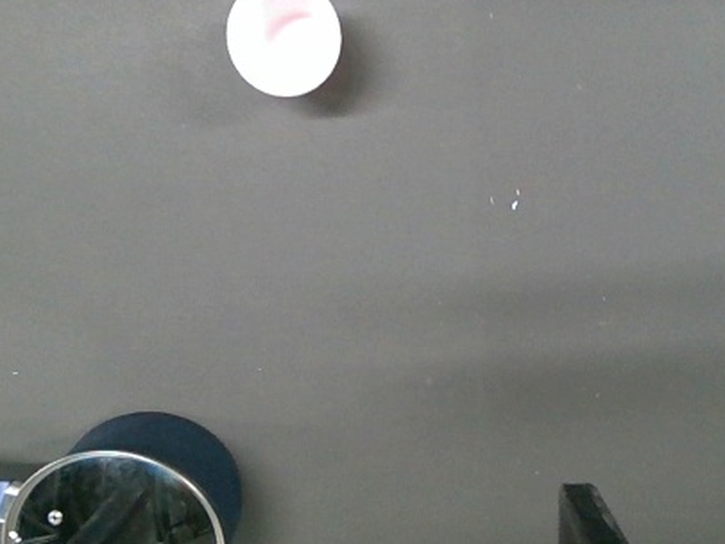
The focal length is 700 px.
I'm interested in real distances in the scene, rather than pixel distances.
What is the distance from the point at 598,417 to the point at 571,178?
0.698ft

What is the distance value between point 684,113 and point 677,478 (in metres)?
0.322

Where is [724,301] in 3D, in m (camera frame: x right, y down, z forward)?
(0.308, 0.025, 0.571)

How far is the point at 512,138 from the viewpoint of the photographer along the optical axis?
55.1cm

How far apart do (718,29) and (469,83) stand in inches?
7.85

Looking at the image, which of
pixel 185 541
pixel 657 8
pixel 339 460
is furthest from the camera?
pixel 339 460

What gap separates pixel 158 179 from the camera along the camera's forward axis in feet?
1.875

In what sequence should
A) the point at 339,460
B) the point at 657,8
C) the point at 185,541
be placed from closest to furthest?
1. the point at 657,8
2. the point at 185,541
3. the point at 339,460

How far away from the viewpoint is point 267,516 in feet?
2.080

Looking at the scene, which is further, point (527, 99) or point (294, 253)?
point (294, 253)

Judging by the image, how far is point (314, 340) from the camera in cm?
59.5

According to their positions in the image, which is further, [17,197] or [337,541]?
[337,541]

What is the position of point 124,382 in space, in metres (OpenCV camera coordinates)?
(-0.205, 0.095, 0.611)

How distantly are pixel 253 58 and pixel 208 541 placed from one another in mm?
379

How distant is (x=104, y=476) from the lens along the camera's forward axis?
0.556 meters

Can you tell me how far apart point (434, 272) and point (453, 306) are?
3.4 cm

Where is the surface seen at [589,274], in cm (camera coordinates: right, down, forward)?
(19.1, 0.2, 57.2)

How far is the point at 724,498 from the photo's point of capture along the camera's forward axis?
611 mm

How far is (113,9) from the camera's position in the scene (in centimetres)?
54.4

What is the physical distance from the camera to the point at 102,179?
57.3cm

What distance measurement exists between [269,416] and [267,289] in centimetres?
11.4

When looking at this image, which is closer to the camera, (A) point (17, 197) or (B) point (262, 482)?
(A) point (17, 197)

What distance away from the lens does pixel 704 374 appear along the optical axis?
586 millimetres
